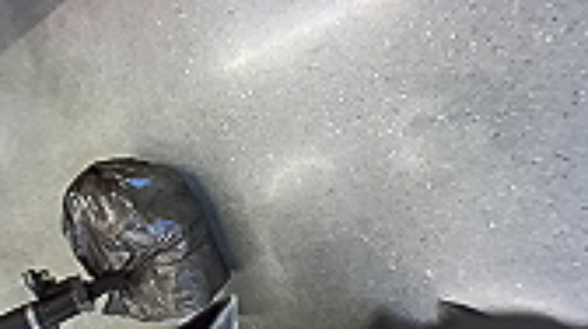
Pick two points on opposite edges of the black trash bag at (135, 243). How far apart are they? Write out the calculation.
True size ≈ 25.2 cm
Edges: (87, 269), (202, 209)
Apparent size = √((202 - 87)² + (269 - 209)²) = 130 px
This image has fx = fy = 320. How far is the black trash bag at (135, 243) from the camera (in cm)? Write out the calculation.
Distance from the camera = focal length · true size / apparent size = 320 · 25.2 / 130 = 62.0 cm
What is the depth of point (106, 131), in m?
0.803
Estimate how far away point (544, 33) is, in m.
0.402
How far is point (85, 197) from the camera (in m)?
0.598
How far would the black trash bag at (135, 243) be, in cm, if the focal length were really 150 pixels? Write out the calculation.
Distance from the camera = focal length · true size / apparent size = 150 · 25.2 / 130 = 29.1 cm
